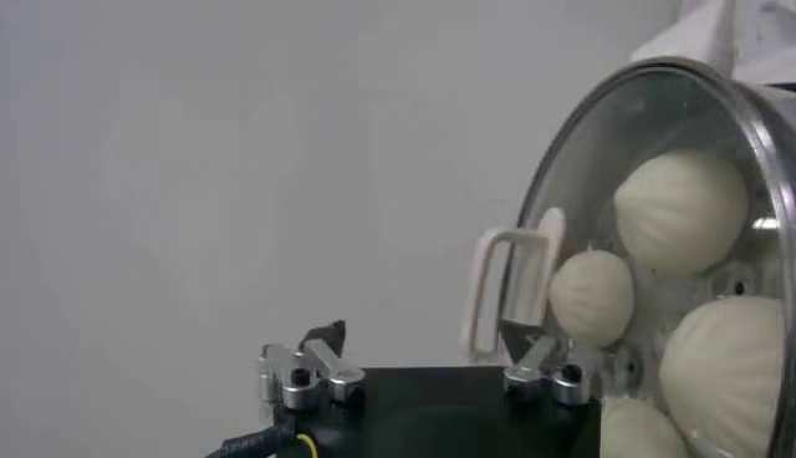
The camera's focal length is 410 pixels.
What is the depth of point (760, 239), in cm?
21.6
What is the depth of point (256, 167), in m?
0.551
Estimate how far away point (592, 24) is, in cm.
56.8
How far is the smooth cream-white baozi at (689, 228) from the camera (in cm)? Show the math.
True size: about 7.3 cm
Edges: (661, 154), (705, 269)
Size in pixels = sqrt((705 - 661)^2 + (269 - 154)^2) = 123 px
Distance = focal length * true size / size in pixels = 410 * 7.3 / 123 = 24.3 cm
